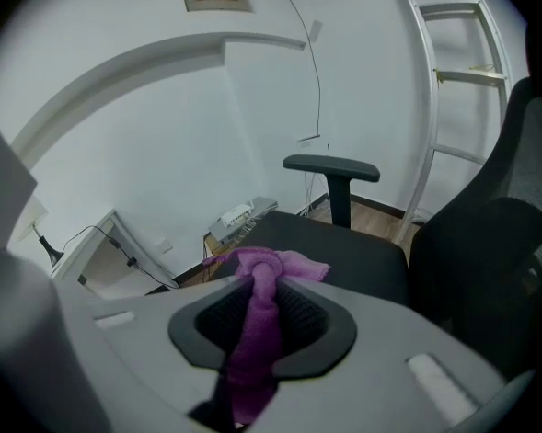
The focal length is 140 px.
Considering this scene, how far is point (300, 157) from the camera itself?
0.359m

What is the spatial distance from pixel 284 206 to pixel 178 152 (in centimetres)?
86.3

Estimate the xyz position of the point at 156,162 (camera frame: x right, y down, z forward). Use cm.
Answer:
(-62.3, -29.1, 59.2)

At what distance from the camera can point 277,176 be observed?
1015mm

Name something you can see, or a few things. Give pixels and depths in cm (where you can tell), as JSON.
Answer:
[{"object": "cloth", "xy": [291, 264]}, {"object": "chair seat", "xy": [355, 253], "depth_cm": 31.3}]

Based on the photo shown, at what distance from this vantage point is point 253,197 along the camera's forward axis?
3.362ft

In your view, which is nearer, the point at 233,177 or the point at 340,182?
the point at 340,182

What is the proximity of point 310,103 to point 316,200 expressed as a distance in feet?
2.722

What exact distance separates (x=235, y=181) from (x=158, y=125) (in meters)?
0.571

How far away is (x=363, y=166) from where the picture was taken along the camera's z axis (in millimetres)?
288

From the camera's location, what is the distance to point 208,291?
7.7 centimetres

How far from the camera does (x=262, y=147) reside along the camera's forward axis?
2.883 feet

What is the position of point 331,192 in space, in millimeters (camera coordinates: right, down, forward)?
(164, -63, 356)

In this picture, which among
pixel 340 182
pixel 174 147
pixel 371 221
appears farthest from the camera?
pixel 371 221

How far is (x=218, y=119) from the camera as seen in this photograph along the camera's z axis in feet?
2.252

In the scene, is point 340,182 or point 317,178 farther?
point 317,178

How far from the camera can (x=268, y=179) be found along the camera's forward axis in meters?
0.993

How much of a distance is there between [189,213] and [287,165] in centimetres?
73.6
